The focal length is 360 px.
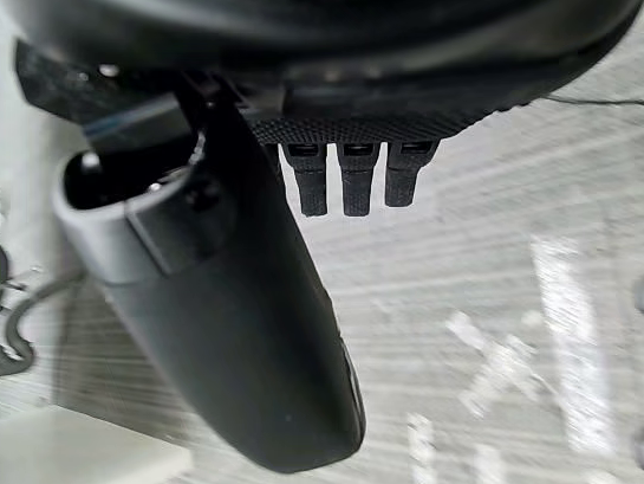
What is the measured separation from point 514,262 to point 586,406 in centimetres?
23.1

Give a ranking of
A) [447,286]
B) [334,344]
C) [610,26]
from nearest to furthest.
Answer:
[610,26], [334,344], [447,286]

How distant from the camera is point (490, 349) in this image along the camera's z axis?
593 mm

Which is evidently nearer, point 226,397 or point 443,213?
point 226,397

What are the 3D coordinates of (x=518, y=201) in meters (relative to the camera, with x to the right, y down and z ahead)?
(0.321, -0.065, 0.575)

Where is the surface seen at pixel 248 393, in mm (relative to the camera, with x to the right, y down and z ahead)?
(-13, 27, 65)

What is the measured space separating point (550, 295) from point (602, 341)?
90mm

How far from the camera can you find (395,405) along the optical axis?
0.698 m

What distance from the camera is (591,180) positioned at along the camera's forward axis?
0.515 m

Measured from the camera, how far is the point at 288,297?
2.44 inches

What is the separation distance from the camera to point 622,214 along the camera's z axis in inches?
19.33

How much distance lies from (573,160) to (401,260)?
326mm

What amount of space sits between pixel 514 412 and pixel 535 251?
0.263 m

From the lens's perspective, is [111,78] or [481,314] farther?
[481,314]

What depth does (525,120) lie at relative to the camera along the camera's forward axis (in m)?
0.574

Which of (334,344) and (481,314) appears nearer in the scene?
(334,344)

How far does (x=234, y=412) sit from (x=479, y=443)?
0.677 m

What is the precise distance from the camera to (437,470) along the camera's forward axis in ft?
2.097

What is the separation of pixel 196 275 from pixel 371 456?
808mm

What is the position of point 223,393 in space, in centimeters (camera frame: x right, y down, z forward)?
(-1.8, 2.7, 6.5)

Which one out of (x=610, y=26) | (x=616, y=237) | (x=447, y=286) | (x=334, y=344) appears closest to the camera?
(x=610, y=26)

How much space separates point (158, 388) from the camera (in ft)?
4.022

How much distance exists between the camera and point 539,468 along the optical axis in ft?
1.768
